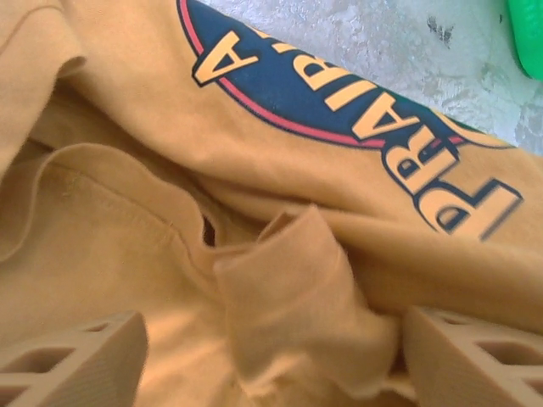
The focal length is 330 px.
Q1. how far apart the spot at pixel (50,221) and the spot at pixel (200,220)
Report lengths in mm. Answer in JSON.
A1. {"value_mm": 49}

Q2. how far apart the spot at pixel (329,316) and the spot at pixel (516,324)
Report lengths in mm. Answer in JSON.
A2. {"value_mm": 42}

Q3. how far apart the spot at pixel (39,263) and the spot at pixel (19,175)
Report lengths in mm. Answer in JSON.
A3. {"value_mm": 29}

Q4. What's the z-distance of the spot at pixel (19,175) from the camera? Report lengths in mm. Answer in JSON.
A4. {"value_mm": 103}

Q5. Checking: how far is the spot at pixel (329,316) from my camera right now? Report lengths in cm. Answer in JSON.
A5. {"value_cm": 8.4}

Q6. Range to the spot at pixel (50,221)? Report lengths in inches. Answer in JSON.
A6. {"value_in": 4.3}

